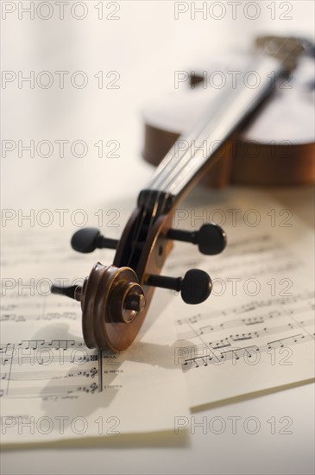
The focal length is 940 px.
I'm curious how wide the violin neck located at (209, 136) is. (in m) 0.027
Who's farther from the camera here, the black tuning peg located at (185, 285) or the violin neck located at (209, 136)? violin neck
Estimate the camera's range to the sheet music located at (248, 304). (in m) 0.679
